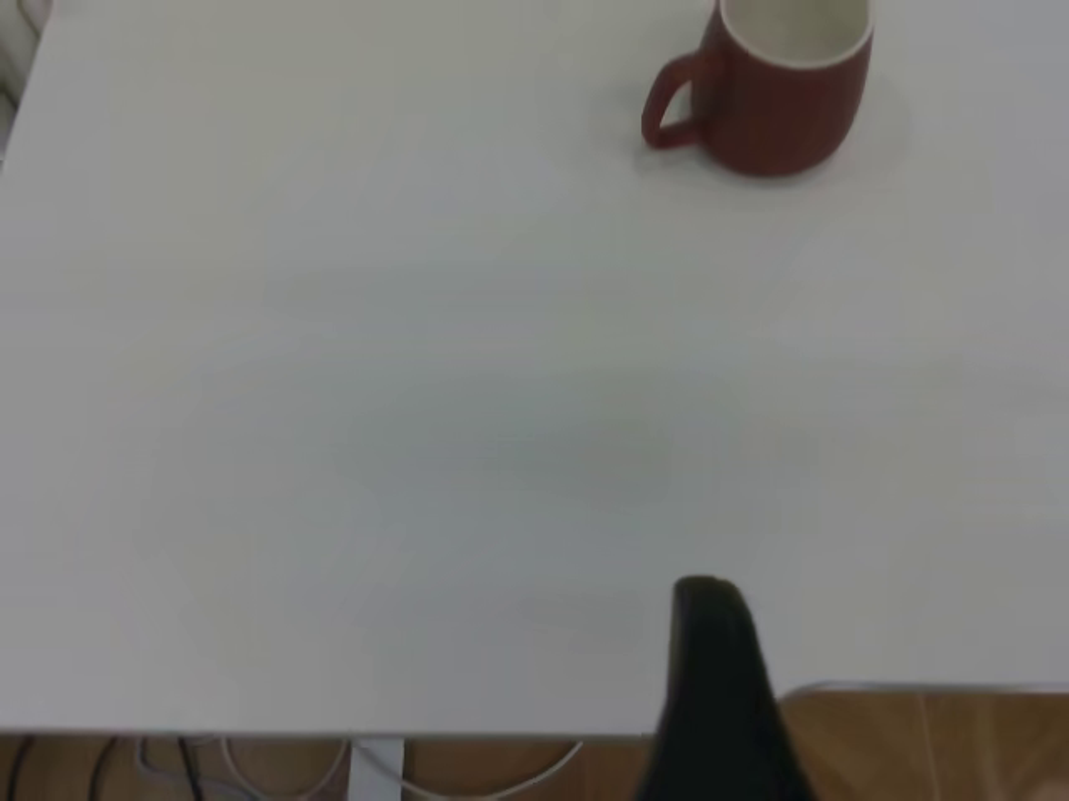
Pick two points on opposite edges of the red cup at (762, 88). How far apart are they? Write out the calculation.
True size ≈ 10.8 cm
Endpoints: (652, 88), (862, 88)
Apparent size = 862 - 652 = 210 px
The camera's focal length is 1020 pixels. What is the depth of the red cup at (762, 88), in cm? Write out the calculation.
Distance from the camera = focal length × true size / apparent size = 1020 × 10.8 / 210 = 52.5 cm
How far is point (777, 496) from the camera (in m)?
0.50
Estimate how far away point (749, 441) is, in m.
0.52
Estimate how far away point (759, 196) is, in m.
0.58
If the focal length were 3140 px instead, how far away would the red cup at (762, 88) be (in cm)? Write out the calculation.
Distance from the camera = focal length × true size / apparent size = 3140 × 10.8 / 210 = 161.5 cm
